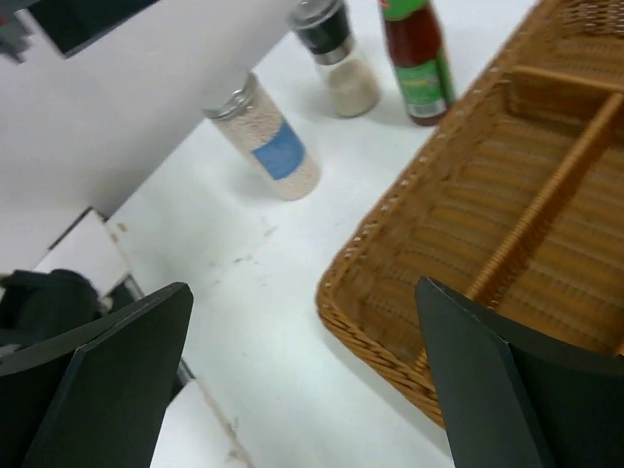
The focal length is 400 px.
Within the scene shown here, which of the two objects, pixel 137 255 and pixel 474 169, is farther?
pixel 137 255

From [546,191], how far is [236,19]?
59.1 centimetres

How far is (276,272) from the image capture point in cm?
42.2

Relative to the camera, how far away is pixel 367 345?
27.6 cm

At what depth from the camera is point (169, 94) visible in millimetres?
653

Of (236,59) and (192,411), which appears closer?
(192,411)

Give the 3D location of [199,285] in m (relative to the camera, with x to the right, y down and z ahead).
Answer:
(-0.132, 0.061, 0.464)

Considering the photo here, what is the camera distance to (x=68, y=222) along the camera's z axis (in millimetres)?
646

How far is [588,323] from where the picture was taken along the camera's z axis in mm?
267

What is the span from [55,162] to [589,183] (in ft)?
2.220

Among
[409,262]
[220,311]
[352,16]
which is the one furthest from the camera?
[352,16]

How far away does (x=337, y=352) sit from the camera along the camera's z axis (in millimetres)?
348

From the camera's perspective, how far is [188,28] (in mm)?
622

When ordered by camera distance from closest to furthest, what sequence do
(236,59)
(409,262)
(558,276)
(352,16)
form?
(558,276) < (409,262) < (352,16) < (236,59)

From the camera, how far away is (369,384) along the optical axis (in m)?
0.322

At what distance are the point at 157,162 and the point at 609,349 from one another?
26.56 inches

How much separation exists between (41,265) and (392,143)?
58.6 cm

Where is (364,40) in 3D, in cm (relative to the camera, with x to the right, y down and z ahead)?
(7.4, -27.2, 55.2)

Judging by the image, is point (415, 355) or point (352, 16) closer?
point (415, 355)

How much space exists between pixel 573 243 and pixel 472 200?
3.41 inches

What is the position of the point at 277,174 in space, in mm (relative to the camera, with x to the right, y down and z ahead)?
(-37, -63, 420)

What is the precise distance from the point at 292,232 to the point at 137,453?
1.121 ft

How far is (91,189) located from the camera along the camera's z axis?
64.5 centimetres
